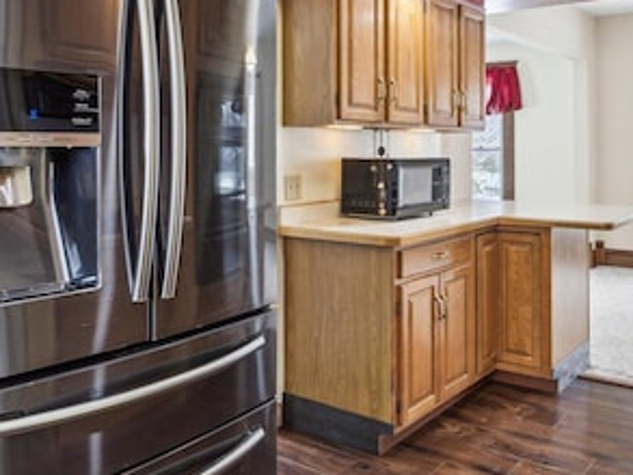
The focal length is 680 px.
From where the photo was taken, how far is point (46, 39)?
1334 millimetres

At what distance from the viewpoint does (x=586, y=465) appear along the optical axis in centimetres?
273

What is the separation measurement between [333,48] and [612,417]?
2155mm

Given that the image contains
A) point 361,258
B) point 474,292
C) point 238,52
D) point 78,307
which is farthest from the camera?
point 474,292

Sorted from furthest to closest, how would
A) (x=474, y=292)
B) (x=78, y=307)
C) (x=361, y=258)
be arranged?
(x=474, y=292) → (x=361, y=258) → (x=78, y=307)

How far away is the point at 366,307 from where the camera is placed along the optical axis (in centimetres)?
290

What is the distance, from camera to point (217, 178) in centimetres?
167

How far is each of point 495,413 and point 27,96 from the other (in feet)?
8.79

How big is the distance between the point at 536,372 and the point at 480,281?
569mm

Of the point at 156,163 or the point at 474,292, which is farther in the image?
the point at 474,292

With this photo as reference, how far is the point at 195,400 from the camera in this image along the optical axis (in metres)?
1.65

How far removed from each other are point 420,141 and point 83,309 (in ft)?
10.0

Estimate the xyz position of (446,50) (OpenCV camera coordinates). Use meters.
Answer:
(0.72, -1.03, 3.65)

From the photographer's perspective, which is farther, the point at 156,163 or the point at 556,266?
the point at 556,266

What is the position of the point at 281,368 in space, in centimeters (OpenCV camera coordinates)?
(-15, 60, 325)

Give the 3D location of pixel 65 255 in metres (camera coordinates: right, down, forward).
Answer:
(-0.50, 0.03, 1.43)

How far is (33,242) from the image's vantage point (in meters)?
1.38

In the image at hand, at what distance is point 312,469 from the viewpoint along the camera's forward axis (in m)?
2.84

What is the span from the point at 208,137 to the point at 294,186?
163 centimetres

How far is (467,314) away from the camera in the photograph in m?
3.35

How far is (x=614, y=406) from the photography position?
3291 millimetres

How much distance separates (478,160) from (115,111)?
6.35 meters

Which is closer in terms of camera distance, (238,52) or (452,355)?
(238,52)
